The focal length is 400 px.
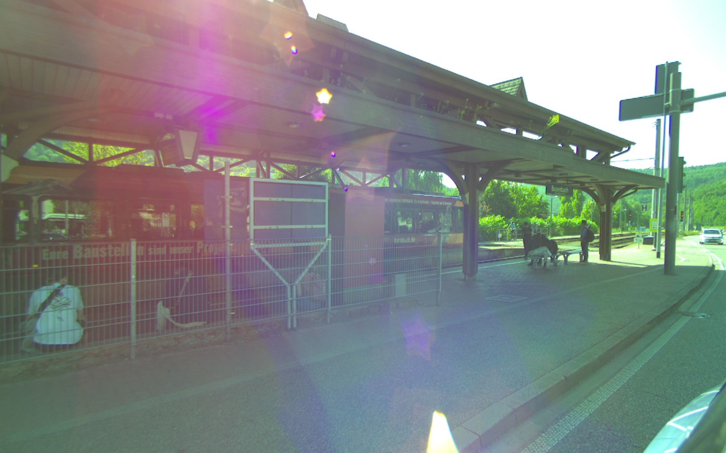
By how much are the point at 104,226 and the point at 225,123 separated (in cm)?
762

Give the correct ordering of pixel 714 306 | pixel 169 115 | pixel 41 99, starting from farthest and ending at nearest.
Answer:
pixel 714 306 → pixel 169 115 → pixel 41 99

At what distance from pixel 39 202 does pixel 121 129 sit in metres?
8.71

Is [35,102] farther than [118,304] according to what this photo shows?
No

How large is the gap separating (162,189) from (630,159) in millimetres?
39980

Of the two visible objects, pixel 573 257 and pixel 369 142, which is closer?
pixel 369 142

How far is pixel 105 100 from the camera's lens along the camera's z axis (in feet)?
15.5

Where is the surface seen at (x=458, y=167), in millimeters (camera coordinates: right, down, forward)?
(2861, -1719, 12158)

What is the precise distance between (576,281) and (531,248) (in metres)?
3.67

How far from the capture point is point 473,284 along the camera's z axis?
1023 centimetres

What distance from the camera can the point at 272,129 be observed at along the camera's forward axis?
6983 mm

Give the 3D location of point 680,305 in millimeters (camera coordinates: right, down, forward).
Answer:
(6043, 1438, 7737)

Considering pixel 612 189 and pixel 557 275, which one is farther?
pixel 612 189

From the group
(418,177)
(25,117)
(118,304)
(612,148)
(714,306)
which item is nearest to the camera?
(25,117)

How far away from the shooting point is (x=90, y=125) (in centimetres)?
652

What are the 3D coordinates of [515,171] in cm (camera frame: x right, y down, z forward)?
(482, -167, 1279)

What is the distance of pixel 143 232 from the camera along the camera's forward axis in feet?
41.8

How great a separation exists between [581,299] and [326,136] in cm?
577

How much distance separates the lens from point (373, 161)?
10.4 metres

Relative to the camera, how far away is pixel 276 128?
22.6ft

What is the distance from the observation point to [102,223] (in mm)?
13928

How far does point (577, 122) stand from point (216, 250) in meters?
13.1

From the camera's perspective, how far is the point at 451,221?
23214mm
